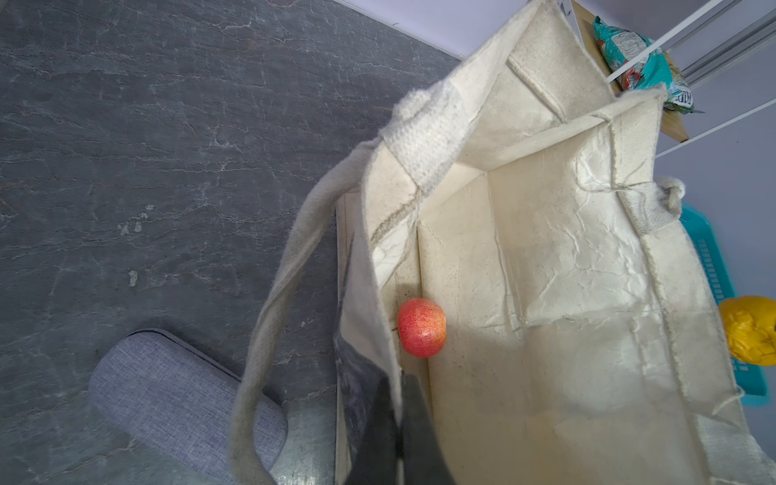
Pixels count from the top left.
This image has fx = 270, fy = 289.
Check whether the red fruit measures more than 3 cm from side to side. yes
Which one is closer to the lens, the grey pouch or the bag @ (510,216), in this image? grey pouch
